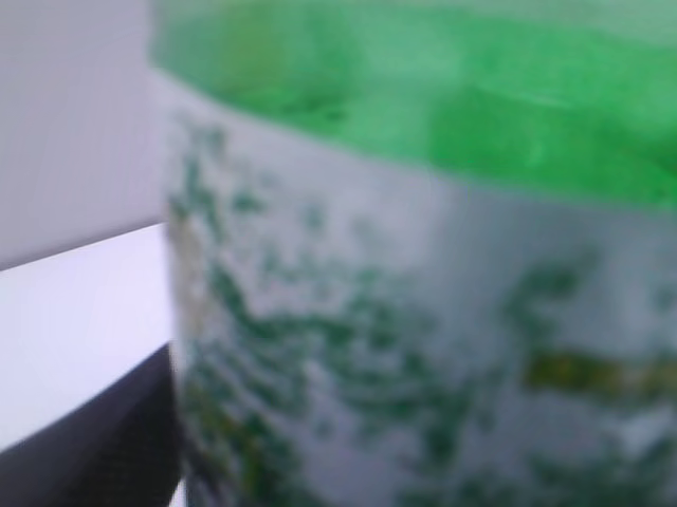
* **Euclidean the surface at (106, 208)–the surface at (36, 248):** 4 cm
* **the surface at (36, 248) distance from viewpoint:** 27 cm
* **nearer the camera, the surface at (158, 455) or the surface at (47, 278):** the surface at (158, 455)
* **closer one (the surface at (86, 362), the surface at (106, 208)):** the surface at (86, 362)
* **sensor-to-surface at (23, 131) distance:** 25 cm
